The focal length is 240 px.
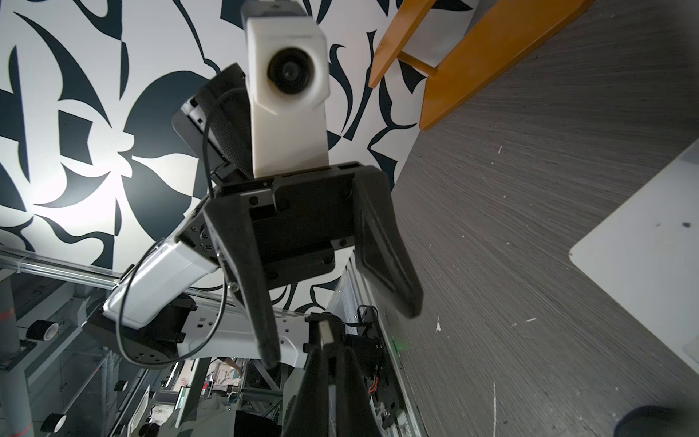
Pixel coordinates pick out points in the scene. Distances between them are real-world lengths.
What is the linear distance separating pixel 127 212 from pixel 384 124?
2.145ft

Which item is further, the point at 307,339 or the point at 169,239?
the point at 307,339

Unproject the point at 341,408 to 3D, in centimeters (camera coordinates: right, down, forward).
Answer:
(0.1, 4.6, 6.4)

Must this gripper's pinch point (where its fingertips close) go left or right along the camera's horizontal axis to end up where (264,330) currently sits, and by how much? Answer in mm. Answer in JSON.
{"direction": "left", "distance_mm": 27}

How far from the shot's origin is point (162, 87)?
0.506m

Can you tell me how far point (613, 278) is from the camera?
0.190 m

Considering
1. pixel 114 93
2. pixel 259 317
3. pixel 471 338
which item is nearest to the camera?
pixel 259 317

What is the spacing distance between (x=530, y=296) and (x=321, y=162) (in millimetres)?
253

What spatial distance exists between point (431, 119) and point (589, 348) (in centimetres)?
42.0

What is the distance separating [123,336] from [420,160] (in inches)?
22.00

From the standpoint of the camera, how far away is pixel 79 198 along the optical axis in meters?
0.567

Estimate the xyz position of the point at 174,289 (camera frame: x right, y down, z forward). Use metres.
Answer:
(-0.200, 0.079, 0.302)

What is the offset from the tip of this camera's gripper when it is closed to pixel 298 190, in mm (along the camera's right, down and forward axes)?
(-22, -66, 41)

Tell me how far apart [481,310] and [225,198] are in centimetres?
30.9

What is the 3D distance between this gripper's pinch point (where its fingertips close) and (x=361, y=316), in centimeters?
48.9

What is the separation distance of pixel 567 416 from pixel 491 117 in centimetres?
33.8

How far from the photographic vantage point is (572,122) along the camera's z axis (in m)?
0.255

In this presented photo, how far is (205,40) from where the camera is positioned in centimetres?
48.5

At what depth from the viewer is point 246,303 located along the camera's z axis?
94mm

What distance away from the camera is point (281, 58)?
0.102 meters

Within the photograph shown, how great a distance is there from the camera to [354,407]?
0.211ft

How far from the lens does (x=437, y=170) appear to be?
456mm

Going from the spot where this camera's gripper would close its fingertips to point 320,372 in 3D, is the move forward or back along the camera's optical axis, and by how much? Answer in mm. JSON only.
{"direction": "back", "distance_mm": 19}

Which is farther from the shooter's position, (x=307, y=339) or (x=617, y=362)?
(x=307, y=339)

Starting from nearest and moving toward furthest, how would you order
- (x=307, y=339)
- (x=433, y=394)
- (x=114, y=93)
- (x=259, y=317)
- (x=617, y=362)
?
(x=259, y=317)
(x=617, y=362)
(x=433, y=394)
(x=307, y=339)
(x=114, y=93)

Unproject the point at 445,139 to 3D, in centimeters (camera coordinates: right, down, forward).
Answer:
(20.3, -14.1, 45.5)

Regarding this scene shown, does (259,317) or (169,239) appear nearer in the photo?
(259,317)
